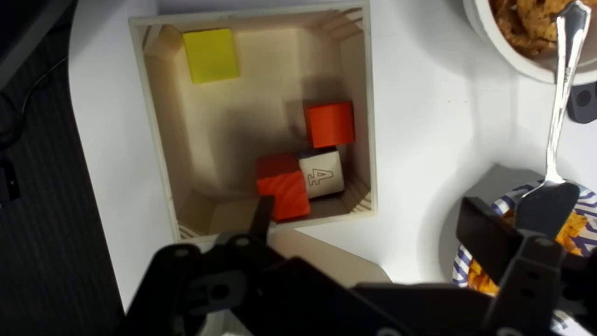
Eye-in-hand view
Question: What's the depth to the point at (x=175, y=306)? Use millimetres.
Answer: about 85 millimetres

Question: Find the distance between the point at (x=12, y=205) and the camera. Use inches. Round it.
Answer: about 40 inches

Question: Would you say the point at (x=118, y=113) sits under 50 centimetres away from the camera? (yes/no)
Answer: yes

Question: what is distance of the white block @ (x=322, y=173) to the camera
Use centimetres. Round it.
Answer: about 25 centimetres

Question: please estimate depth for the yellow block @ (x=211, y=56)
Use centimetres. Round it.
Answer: about 22 centimetres

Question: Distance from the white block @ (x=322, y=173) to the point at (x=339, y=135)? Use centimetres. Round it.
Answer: about 3 centimetres

